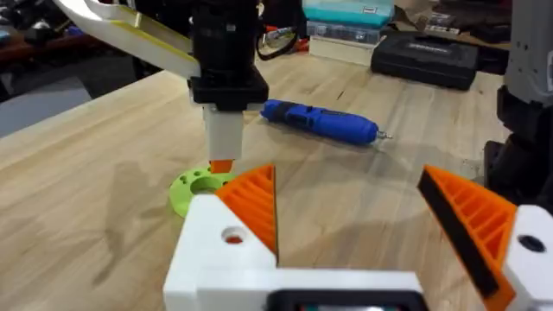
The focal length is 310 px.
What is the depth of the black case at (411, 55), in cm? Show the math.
Actual size ≈ 22.7 cm
Edge pixels: (375, 48), (476, 69)
Apparent size = sqrt((476 - 375)^2 + (69 - 48)^2) = 103 px
Depth = focal length * actual size / apparent size = 310 * 22.7 / 103 = 68.3 cm
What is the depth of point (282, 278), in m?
0.088
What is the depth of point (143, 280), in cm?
30.8
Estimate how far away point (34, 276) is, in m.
0.310
